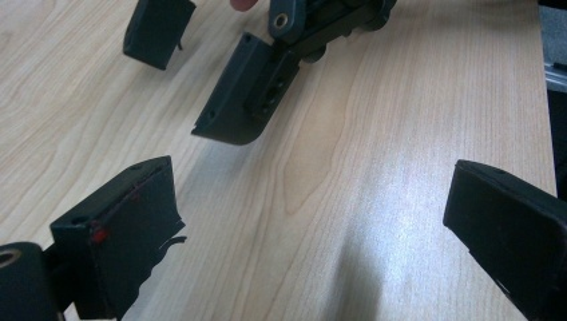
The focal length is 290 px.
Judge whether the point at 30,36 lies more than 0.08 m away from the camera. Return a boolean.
True

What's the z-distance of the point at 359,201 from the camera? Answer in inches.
Roughly 5.7 in

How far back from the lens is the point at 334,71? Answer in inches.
Roughly 7.4 in

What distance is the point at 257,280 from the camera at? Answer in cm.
Roughly 12.7 cm

